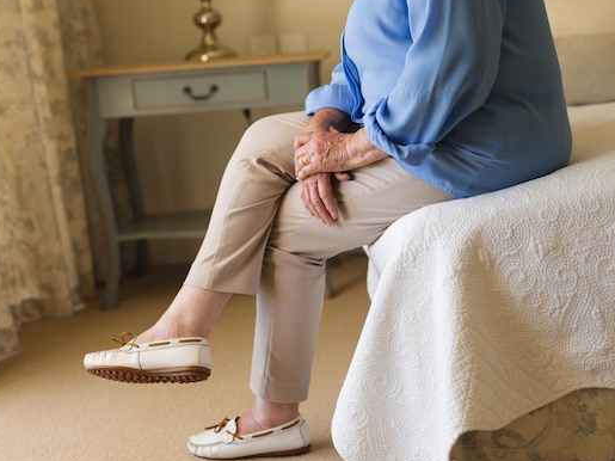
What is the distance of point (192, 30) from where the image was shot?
10.7ft

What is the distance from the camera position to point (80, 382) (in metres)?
2.21

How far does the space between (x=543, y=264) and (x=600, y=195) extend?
0.14 m

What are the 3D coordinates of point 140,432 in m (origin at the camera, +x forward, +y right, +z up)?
(1.89, -0.35, -0.42)

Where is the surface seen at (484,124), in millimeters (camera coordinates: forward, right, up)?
(1386, 273, 163)

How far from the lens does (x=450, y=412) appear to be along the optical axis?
1.27m

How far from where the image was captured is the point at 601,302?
4.30 ft

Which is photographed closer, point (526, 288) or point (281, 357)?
point (526, 288)

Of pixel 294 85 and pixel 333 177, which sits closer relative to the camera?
pixel 333 177

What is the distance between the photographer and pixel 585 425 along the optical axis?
4.45 feet

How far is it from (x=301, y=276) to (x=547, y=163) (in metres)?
0.47

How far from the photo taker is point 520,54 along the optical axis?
138 cm

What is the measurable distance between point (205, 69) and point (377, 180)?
1.33m

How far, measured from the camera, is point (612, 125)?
180 centimetres

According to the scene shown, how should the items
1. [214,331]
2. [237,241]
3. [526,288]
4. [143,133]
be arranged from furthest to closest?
1. [143,133]
2. [214,331]
3. [237,241]
4. [526,288]

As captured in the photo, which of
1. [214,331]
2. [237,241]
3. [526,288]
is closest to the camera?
[526,288]

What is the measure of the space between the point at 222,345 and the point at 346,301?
0.49 m

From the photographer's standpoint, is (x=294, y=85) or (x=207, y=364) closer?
(x=207, y=364)

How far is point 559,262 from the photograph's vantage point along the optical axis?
1.31 meters

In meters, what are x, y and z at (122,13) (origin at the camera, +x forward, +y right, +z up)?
(3.25, -0.67, 0.78)

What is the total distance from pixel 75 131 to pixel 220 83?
0.61 metres

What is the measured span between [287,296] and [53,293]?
1402 mm

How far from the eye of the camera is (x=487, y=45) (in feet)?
4.24
